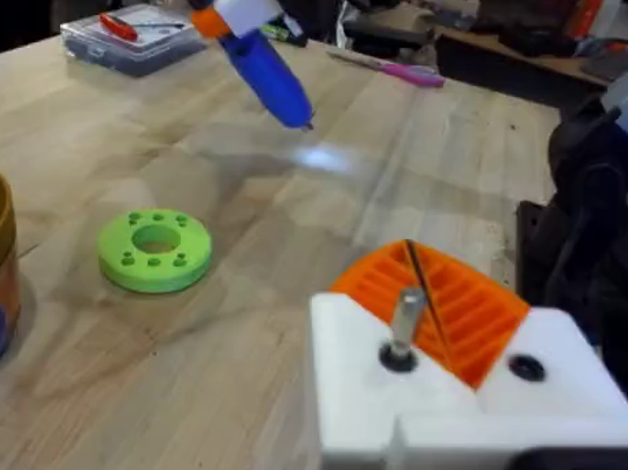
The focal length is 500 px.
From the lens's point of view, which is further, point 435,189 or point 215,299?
point 435,189

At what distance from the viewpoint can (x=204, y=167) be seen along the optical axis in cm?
52.9

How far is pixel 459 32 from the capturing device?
6.170ft

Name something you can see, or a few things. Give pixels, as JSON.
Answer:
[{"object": "screw", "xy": [401, 324]}, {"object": "white holder", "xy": [453, 384]}]

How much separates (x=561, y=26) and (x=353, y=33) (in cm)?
97.3

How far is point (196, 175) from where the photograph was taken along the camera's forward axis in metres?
0.51

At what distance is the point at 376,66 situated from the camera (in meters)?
0.90

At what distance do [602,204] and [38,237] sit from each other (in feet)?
1.47

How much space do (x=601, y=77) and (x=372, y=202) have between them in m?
1.51

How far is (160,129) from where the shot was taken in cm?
57.7

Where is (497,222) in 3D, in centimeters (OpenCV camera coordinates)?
(19.8, -1.4, 55.2)

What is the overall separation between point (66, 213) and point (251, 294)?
0.598ft

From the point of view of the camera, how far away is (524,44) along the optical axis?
70.01 inches

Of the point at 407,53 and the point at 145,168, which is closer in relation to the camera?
the point at 145,168

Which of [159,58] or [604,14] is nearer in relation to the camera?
[159,58]

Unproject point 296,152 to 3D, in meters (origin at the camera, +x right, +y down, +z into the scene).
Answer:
(-0.022, -0.098, 0.592)

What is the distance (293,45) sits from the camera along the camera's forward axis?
0.91 metres

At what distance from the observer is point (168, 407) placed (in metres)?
0.30
